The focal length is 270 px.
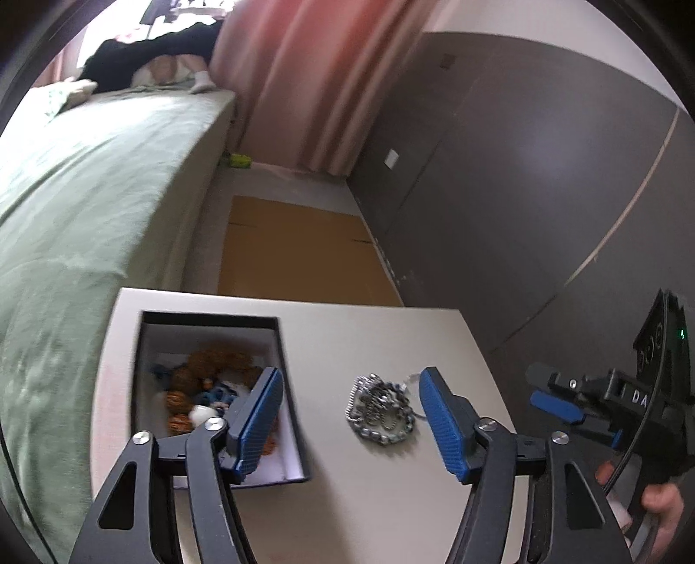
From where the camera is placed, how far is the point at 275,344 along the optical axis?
18.0 centimetres

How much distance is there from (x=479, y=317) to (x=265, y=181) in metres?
1.260

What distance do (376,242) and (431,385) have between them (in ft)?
4.074

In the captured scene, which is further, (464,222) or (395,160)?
(395,160)

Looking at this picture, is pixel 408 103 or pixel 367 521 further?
pixel 408 103

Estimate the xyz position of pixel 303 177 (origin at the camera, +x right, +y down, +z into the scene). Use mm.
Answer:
(-286, -766, 1525)

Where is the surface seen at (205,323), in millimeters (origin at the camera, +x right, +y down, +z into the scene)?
(-102, 17, 169)

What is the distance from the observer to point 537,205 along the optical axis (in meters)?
0.561

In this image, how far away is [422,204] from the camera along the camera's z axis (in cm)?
100.5

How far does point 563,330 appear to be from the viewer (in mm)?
489

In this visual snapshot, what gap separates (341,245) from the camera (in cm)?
117.5

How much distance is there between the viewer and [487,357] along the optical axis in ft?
2.268

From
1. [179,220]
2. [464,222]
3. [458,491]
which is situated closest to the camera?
[458,491]

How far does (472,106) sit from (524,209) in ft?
1.636

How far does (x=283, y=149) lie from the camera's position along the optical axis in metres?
1.377

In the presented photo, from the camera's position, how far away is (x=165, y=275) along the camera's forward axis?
420 millimetres

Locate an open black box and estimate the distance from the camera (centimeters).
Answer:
[208,321], 16.9 centimeters

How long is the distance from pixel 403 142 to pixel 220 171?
99.8 cm

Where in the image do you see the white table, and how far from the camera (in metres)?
[369,342], 0.284 metres
